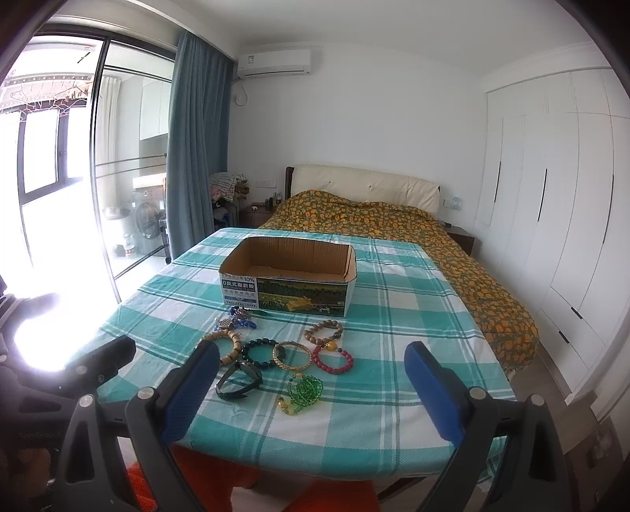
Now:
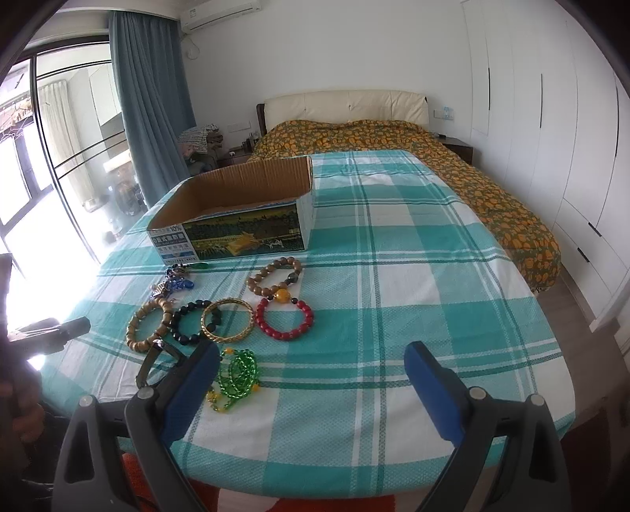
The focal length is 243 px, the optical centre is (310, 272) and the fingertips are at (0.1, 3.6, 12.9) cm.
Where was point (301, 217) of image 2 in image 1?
[347, 295]
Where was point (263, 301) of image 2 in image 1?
[317, 348]
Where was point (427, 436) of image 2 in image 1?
[429, 432]
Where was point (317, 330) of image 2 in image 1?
[354, 369]
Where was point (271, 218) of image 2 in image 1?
[328, 291]
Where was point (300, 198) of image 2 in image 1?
[349, 281]
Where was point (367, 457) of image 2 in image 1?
[389, 443]
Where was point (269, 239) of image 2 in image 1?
[321, 305]
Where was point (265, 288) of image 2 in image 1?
[318, 339]
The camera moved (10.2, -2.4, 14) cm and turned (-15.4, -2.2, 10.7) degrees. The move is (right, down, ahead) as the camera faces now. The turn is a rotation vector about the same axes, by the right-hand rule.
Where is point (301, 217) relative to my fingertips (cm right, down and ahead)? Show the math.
Match in image 1: (347, 295)
Lens distortion: small
Without the rotation = (347, 295) rotated by (15.4, 2.2, -10.7) degrees = (355, 221)
Parallax in x = 355 − 301 = 54 px
Pixels from centre = 355 − 310 = 45 px
Depth = (focal length × move right − pixels from centre × move ahead) ÷ parallax = (243 × 10.2 − 45 × 14) ÷ 54 = (2478.6 − 630) ÷ 54 = 1848.6 ÷ 54 = 34.2 cm
Right of the camera = (x − centre x) × depth ÷ focal length = (301 − 310) × 34.2 ÷ 243 = -1.3 cm
Down from the camera = (y − centre y) × depth ÷ focal length = (217 − 272) × 34.2 ÷ 243 = -7.7 cm
Offset = (right, down, depth) − fingertips = (-1.3, -7.7, 34.2) − (0.1, 3.6, 12.9) = (-1.4, -11.3, 21.3) cm
If I closed now, would that point be between the fingertips? no
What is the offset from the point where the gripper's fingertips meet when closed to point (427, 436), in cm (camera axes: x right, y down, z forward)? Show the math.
Match in image 1: (429, 432)
Lens distortion: too large to triangulate
Depth ≈ 15.5 cm
Right of the camera ≈ 10.1 cm
Down from the camera ≈ 14.2 cm
Offset = (right, down, depth) − fingertips = (10.1, 14.2, 15.5) − (0.1, 3.6, 12.9) = (10.0, 10.6, 2.6) cm
If I closed now, would that point be between the fingertips? no
